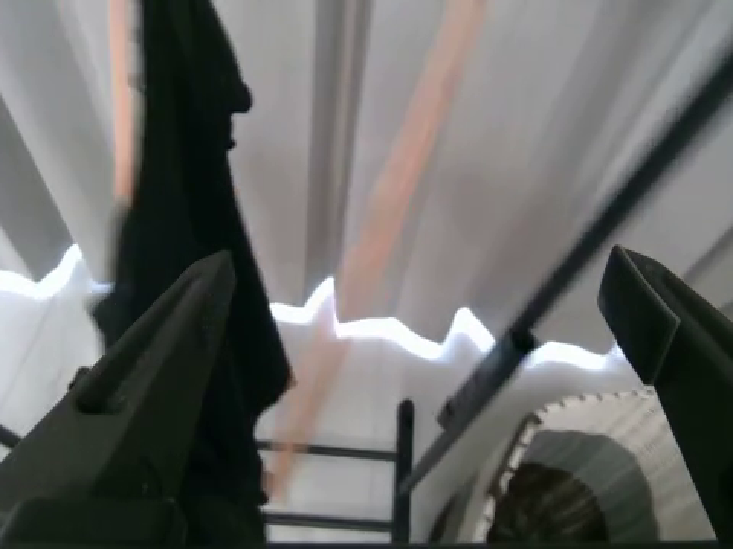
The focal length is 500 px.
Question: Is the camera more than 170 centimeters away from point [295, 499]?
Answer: no

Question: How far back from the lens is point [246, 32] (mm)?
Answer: 679 millimeters or so.

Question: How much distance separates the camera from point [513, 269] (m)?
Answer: It's roughly 1.026 meters from the lens.

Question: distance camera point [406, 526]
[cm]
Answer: Its depth is about 98.9 centimeters.

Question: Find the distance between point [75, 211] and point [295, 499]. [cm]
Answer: I get 74.8 centimeters.

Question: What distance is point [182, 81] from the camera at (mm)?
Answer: Close to 316 millimeters.

